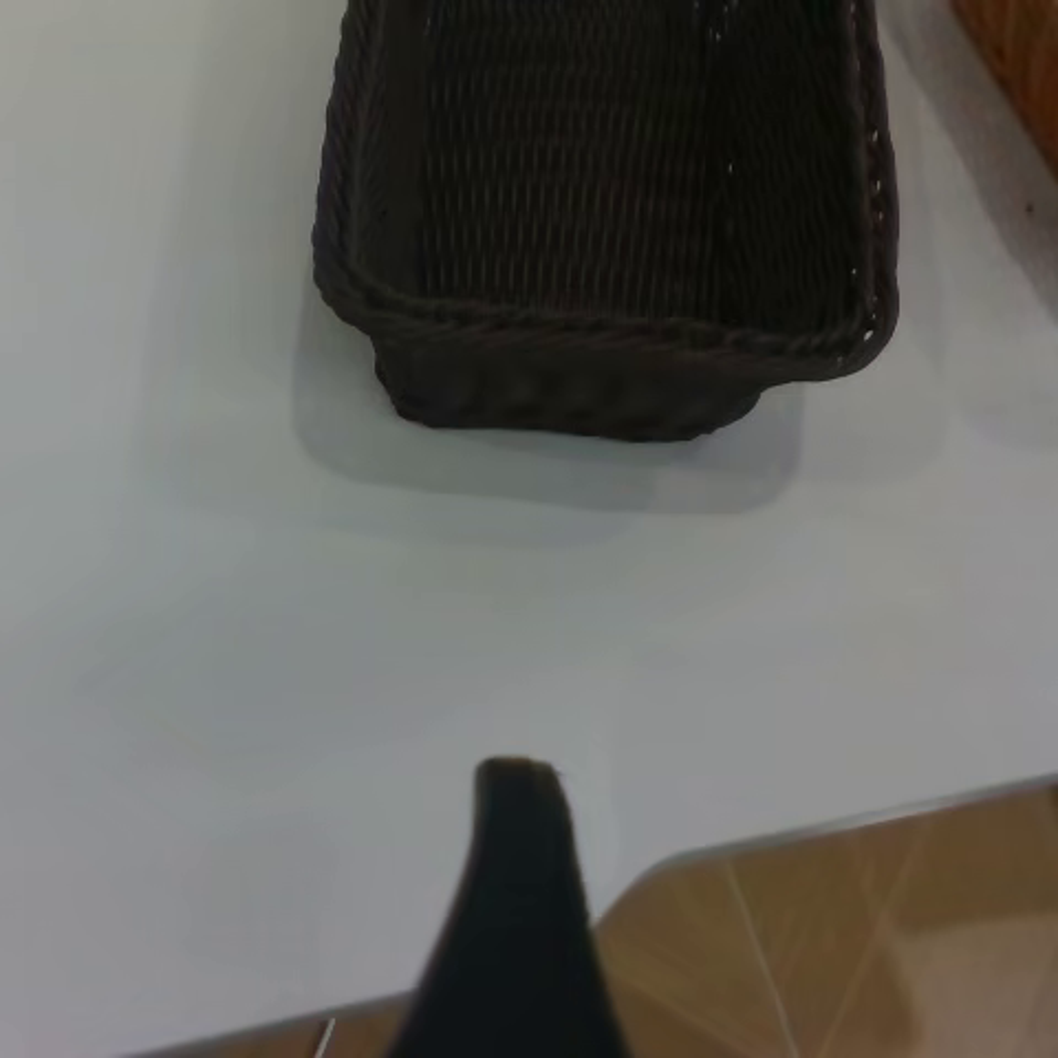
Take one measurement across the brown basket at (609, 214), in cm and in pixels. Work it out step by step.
Actual size ≈ 20.1 cm
Edges: (318, 220), (895, 220)
Apparent size = 895 - 318 = 577 px
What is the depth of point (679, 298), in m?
0.569
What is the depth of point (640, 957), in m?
1.148
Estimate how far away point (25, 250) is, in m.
0.585
